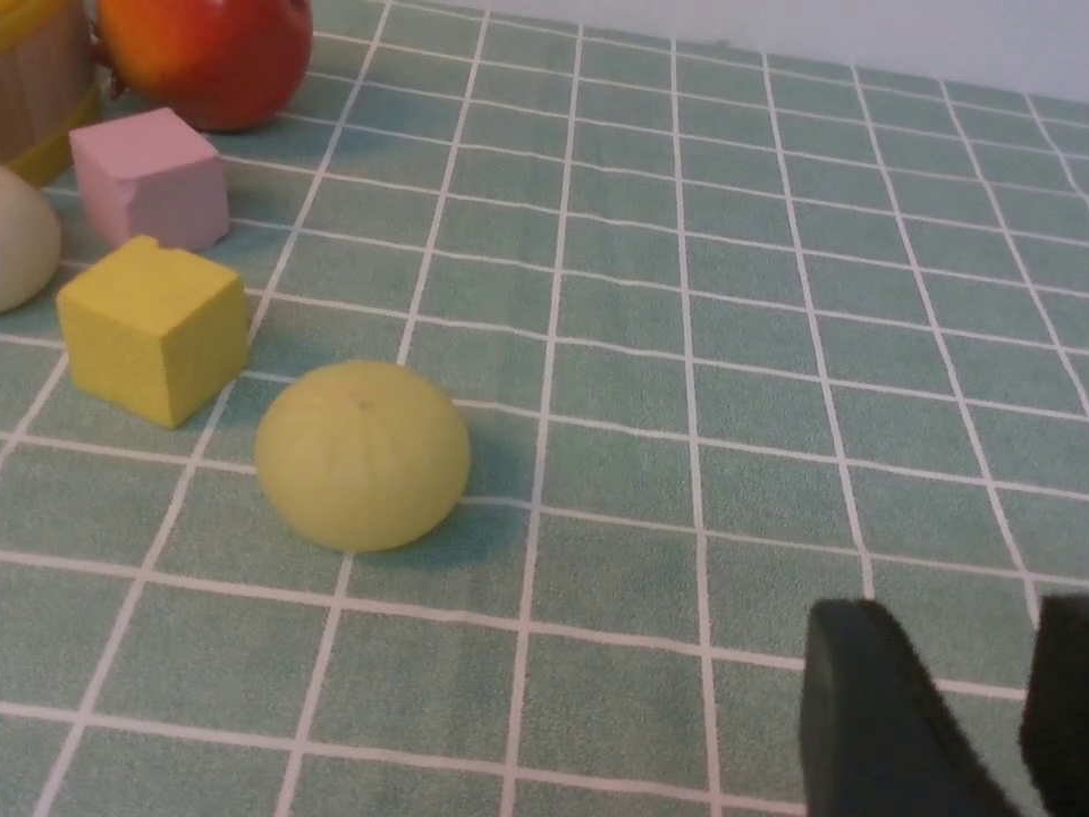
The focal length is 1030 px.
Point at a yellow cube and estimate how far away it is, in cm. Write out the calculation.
Pixel: (154, 304)
Endpoints: (62, 288), (241, 368)
Size in the image = sqrt((241 - 62)^2 + (368 - 288)^2) = 196 px
True size: about 5.4 cm
Depth = focal length * true size / size in the image = 1030 * 5.4 / 196 = 28.4 cm
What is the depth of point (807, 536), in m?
0.302
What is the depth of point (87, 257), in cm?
34.6
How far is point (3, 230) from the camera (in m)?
0.305
